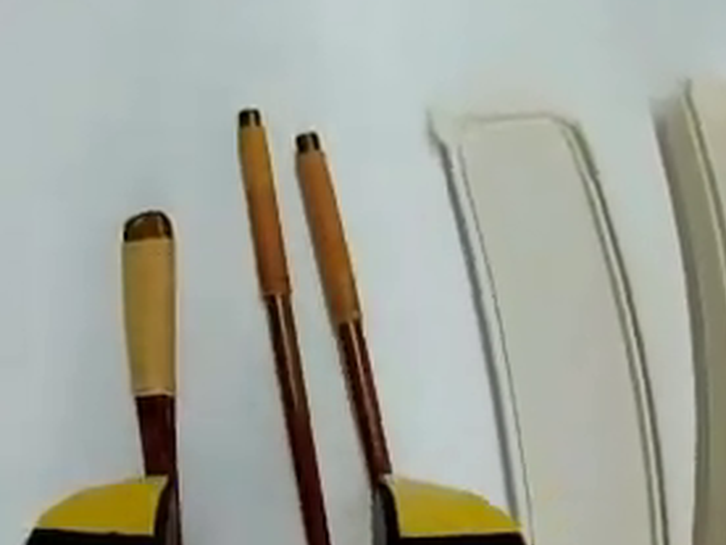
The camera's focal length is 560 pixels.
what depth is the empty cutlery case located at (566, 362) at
0.163 meters or so.
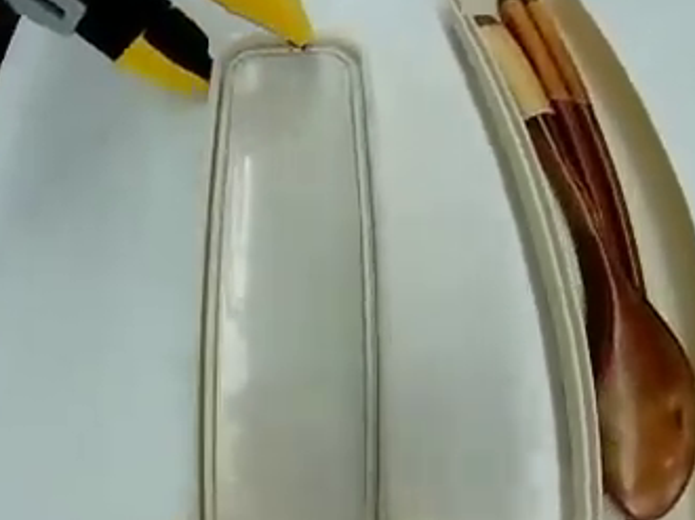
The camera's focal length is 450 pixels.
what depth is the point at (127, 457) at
0.128 meters or so.
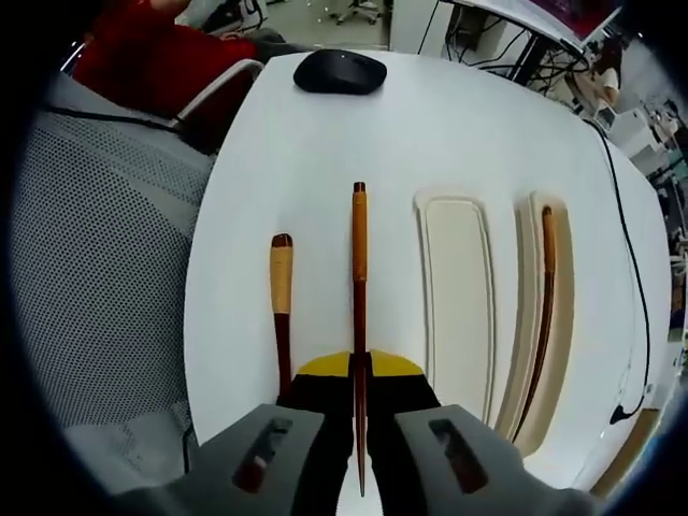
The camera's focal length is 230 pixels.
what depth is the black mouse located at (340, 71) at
0.173 meters or so.
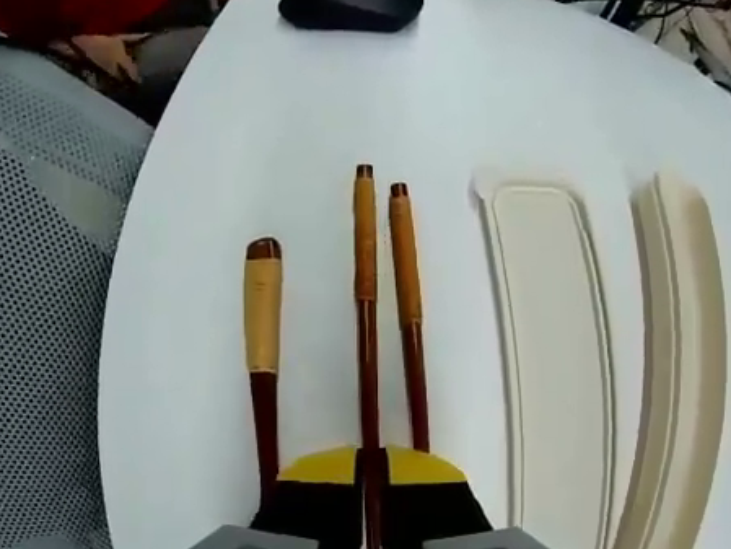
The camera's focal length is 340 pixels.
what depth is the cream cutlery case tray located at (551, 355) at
0.126 meters or so.
